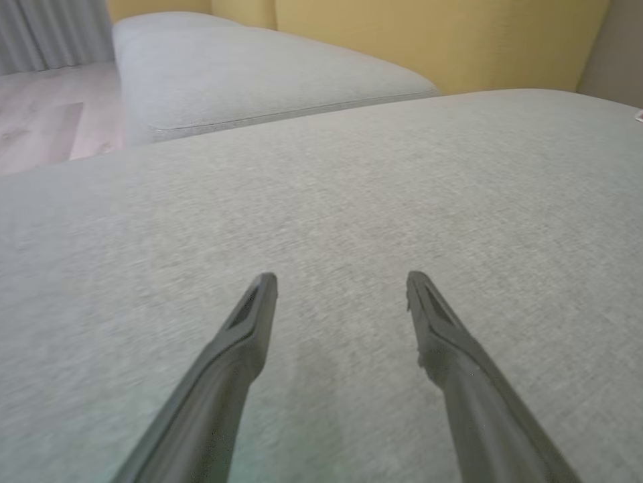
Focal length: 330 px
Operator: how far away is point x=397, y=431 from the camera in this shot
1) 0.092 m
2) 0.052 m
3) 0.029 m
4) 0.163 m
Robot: 1) 0.092 m
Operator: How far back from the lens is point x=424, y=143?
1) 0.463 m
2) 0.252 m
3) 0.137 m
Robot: 2) 0.252 m
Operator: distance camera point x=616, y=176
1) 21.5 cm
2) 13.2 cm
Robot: 1) 21.5 cm
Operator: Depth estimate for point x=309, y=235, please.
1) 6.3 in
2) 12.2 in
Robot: 1) 6.3 in
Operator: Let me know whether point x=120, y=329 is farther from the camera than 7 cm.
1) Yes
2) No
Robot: 1) Yes
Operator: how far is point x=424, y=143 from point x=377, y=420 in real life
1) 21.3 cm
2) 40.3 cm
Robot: 1) 21.3 cm
